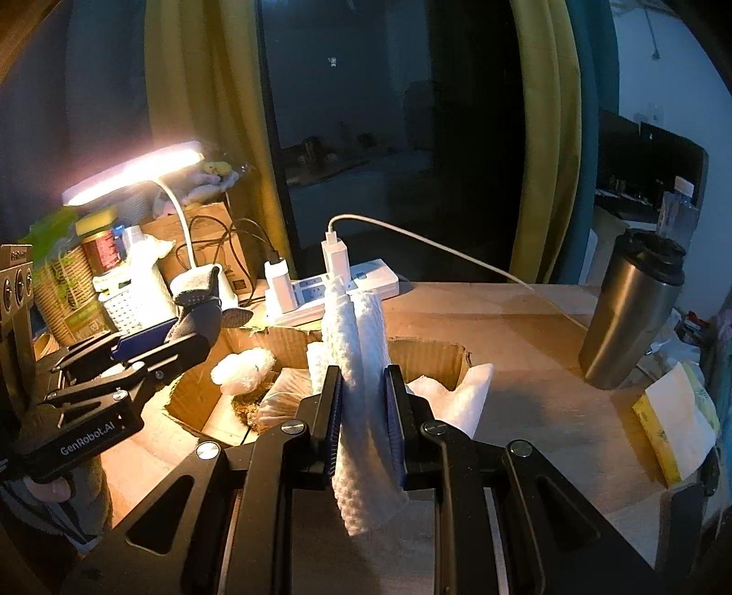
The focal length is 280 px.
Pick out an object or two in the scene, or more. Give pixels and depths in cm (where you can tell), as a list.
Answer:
- steel tumbler [632,311]
- open cardboard box [426,355]: 24.5 cm
- white power strip [362,284]
- wooden table [503,330]: 32.6 cm
- yellow sponge [654,435]

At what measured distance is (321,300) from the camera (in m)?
0.38

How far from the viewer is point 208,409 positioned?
261 millimetres

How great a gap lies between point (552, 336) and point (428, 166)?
593 millimetres

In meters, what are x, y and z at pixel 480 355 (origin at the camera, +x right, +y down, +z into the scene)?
(0.137, 0.065, 0.301)

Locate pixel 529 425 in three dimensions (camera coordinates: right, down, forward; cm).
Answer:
(16.3, 12.2, 21.9)

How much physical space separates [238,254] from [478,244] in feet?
2.36

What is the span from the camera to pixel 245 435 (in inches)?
9.55

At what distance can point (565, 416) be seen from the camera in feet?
0.70

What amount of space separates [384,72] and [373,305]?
2.423 feet

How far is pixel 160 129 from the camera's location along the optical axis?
36.1 cm

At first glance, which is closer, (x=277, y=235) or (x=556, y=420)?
(x=556, y=420)

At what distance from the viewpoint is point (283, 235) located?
51.1cm

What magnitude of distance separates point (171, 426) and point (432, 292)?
0.40 meters

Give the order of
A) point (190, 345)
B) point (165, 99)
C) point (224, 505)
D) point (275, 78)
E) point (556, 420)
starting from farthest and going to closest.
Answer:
point (275, 78) → point (165, 99) → point (556, 420) → point (190, 345) → point (224, 505)

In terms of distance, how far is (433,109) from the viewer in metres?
0.63

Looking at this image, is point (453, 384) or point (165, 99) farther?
point (165, 99)

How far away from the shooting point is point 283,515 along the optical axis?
48mm
